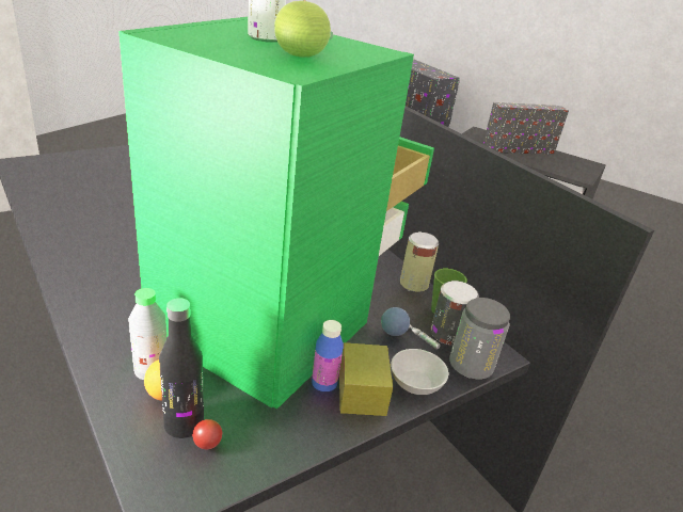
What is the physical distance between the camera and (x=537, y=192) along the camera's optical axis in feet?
4.18

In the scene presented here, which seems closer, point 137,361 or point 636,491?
point 137,361

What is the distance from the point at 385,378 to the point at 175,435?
338 mm

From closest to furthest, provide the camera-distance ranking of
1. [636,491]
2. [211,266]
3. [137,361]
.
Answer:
1. [211,266]
2. [137,361]
3. [636,491]

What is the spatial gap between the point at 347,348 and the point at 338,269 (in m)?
0.14

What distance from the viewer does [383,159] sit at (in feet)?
3.01

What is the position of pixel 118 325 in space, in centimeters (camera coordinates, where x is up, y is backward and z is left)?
(-13.0, -105.3, 41.5)

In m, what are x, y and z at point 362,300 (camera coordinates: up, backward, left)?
(-0.085, -1.076, -0.040)

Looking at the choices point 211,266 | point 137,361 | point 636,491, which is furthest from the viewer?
point 636,491

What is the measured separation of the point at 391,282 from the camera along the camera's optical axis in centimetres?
128.2

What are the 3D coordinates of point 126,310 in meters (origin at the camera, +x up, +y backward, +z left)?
(-0.106, -1.091, 0.416)

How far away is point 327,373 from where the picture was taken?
3.111 ft

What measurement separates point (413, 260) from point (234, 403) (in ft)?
1.64

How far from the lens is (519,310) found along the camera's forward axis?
139.4 centimetres

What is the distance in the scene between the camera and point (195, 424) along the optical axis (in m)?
0.85

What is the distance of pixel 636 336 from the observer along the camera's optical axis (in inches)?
91.35

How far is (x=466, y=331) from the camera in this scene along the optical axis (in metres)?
1.00

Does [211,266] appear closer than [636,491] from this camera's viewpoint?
Yes

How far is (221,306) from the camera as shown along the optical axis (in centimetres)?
89.0

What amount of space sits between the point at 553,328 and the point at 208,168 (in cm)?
91.5

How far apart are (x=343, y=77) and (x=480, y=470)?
132.8 centimetres

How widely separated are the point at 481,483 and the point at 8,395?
1430 mm
